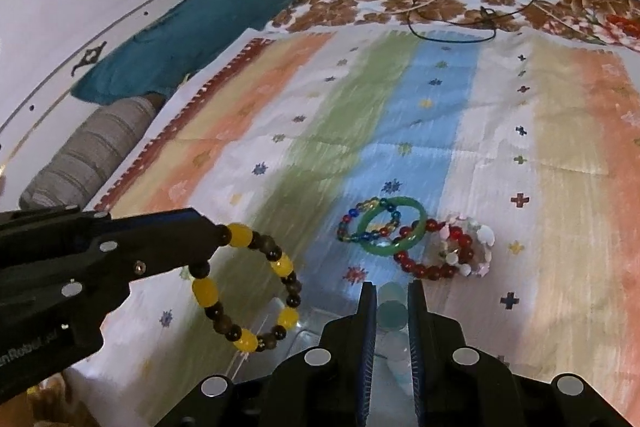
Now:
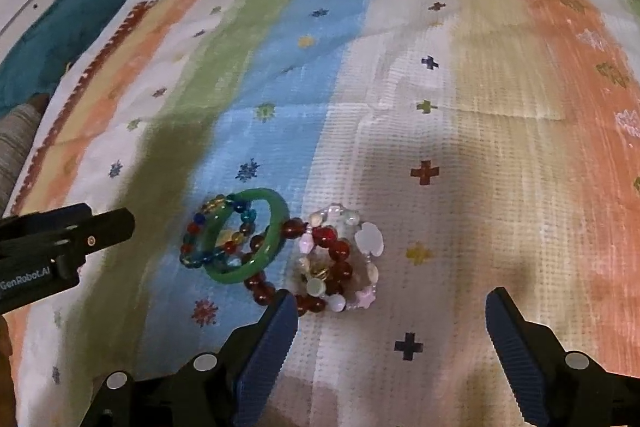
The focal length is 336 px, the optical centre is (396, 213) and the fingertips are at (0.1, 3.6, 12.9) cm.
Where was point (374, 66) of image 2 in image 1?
[483, 129]
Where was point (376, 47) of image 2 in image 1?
[483, 116]
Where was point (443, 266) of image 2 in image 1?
[532, 256]
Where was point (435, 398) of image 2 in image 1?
[525, 336]
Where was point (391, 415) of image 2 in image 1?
[496, 344]
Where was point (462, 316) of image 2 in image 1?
[542, 287]
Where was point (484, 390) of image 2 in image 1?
[555, 335]
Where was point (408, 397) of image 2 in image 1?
[508, 333]
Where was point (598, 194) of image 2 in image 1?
[629, 223]
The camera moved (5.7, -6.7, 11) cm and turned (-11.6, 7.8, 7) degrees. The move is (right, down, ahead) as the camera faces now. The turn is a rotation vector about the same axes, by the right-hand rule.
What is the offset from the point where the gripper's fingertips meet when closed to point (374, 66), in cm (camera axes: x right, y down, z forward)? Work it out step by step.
Same point in image 1: (483, 129)
Lens distortion: too large to triangulate
Depth ≈ 28.4 cm
Right of the camera ≈ -2.0 cm
Down from the camera ≈ -13.4 cm
From the fingertips = (right, down, depth) − fingertips = (-2.0, -13.4, 28.4) − (0.1, 3.6, 12.9) = (-2.1, -17.0, 15.5) cm
Is that point where the fingertips would close? no
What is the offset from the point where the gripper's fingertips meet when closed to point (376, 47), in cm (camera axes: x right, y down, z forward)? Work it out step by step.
Same point in image 1: (483, 116)
Lens distortion: too large to triangulate
Depth ≈ 29.6 cm
Right of the camera ≈ -2.0 cm
Down from the camera ≈ -16.0 cm
From the fingertips = (right, down, depth) − fingertips = (-2.0, -16.0, 29.6) − (0.1, 3.6, 12.9) = (-2.1, -19.6, 16.7) cm
Is that point where the fingertips would close? no
